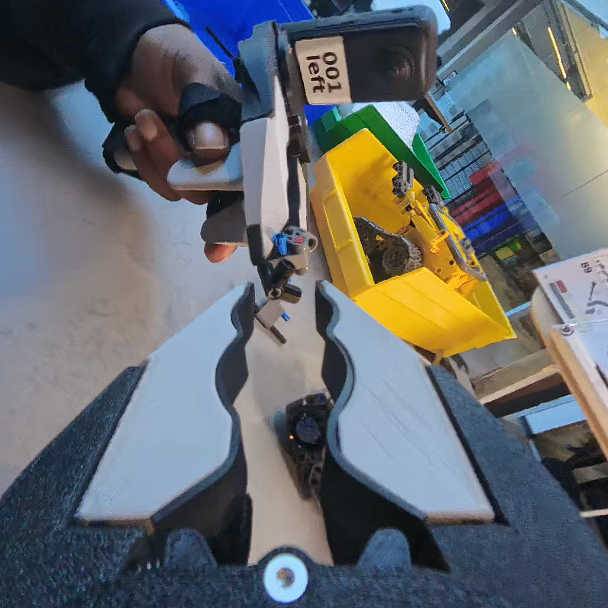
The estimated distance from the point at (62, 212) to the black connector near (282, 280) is 156 mm.
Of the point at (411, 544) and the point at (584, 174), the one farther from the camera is the point at (584, 174).
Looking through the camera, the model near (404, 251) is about 461 mm away.
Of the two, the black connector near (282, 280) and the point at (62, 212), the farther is the point at (62, 212).
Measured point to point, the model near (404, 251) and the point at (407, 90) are 234 mm apart.
